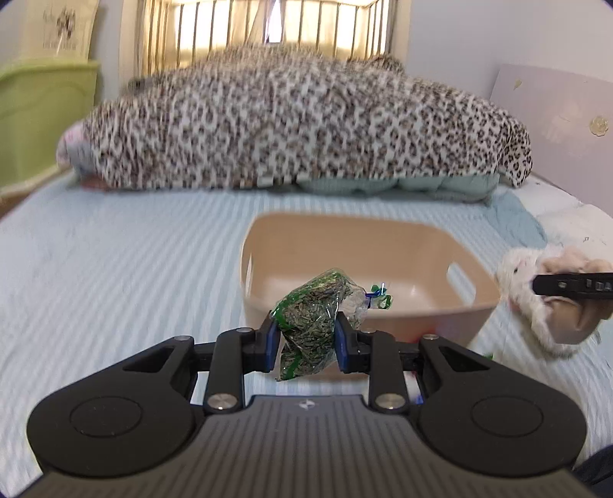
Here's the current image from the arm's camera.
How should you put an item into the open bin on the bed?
I should move the item over the bin's open top, clear of the rim, then lower it in gently before letting go.
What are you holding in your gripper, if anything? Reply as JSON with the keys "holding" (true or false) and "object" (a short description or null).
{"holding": true, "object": "crinkly, shiny green and clear plastic packaging"}
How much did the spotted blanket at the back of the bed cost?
I can't tell its price from the photo.
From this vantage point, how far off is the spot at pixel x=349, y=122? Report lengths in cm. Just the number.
65.8
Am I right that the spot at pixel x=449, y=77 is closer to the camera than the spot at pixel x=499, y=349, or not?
No
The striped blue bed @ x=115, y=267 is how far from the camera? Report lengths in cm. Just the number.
41.5
